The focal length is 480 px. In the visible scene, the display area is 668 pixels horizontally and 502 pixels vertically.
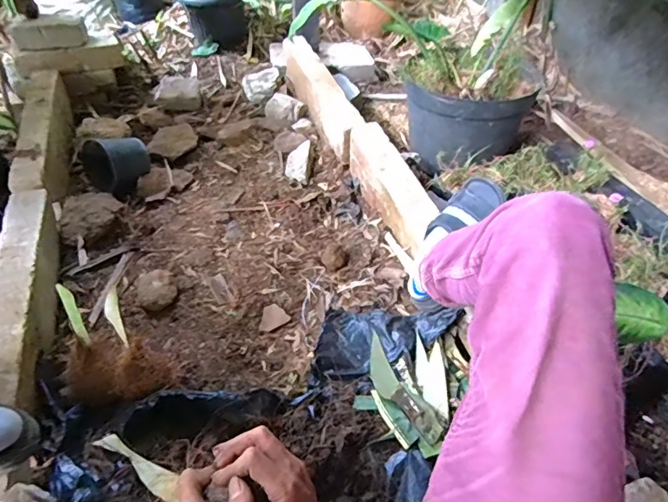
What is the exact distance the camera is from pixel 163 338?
0.973m

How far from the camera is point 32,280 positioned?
88.2 centimetres

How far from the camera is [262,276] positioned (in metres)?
1.088

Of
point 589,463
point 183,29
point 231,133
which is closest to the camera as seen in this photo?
point 589,463

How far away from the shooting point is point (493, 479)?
399mm

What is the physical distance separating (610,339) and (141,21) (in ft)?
7.104

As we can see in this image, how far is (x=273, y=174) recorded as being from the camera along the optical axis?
139.9 centimetres

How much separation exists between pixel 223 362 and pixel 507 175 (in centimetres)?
85.5

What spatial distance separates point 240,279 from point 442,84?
752mm

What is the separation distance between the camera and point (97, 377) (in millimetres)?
814

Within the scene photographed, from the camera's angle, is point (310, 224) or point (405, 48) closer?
point (310, 224)

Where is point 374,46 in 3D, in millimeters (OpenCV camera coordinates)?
(176, -895, 2116)

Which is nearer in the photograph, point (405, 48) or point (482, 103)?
point (482, 103)

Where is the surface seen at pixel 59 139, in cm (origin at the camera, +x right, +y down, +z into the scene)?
(-76.2, -30.9, 134.6)

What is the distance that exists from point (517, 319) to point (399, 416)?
44.9 cm

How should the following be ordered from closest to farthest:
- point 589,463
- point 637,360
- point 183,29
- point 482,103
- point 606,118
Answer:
point 589,463
point 637,360
point 482,103
point 606,118
point 183,29

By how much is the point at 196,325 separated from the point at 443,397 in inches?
20.13

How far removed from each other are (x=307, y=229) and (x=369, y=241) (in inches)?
6.63

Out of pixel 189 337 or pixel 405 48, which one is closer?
pixel 189 337

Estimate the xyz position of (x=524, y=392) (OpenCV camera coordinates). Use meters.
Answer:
(0.151, 0.113, 0.385)

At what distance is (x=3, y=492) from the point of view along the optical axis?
0.604 m

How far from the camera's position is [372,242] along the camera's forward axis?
1151mm

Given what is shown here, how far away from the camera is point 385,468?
0.754 metres
